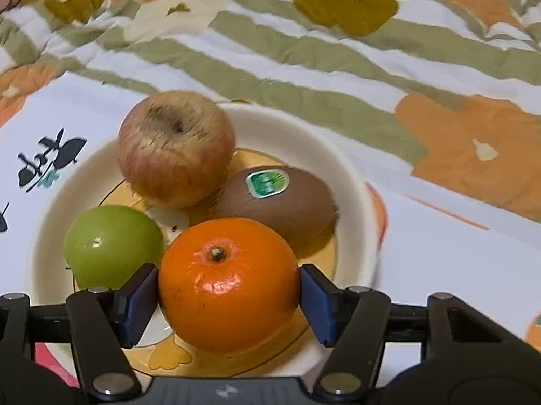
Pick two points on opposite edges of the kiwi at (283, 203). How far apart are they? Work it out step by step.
Actual size ≈ 6.4 cm
Edge pixels: (225, 181), (334, 224)
Apparent size = √((334 - 225)² + (224 - 181)²) = 117 px
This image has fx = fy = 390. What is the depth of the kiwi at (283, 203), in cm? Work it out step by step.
Distance = focal length × actual size / apparent size = 390 × 6.4 / 117 = 21.3 cm
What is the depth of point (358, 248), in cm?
18.7
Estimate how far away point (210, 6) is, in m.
0.823
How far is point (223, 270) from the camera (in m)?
0.123
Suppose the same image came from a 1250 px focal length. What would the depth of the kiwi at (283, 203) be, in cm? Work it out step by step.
Distance = focal length × actual size / apparent size = 1250 × 6.4 / 117 = 68.4 cm
